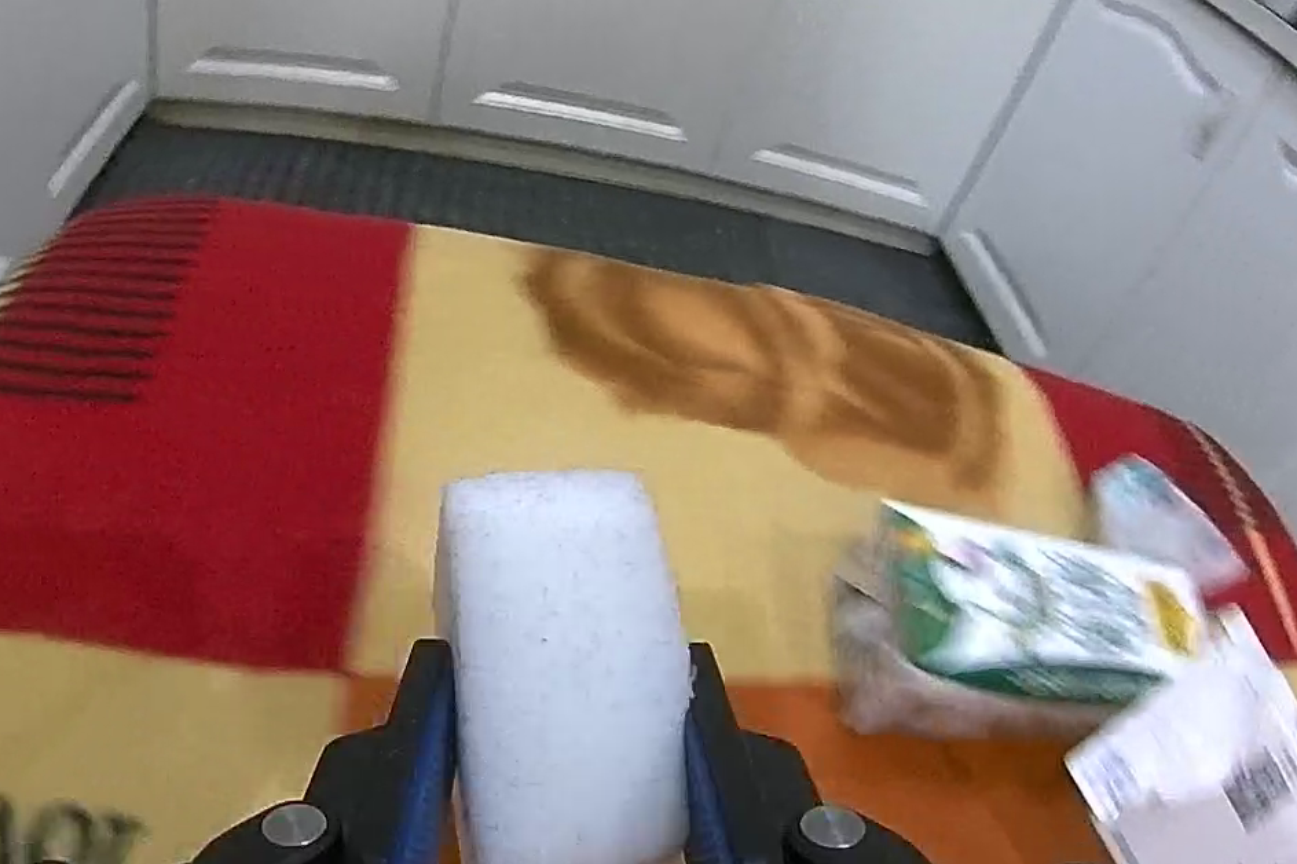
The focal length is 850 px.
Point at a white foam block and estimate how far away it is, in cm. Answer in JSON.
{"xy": [556, 654], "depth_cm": 10.3}
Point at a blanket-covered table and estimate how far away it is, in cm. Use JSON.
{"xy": [131, 531], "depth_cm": 18.7}
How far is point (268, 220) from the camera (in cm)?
27.3
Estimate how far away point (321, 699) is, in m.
0.174
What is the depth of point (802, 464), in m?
0.255
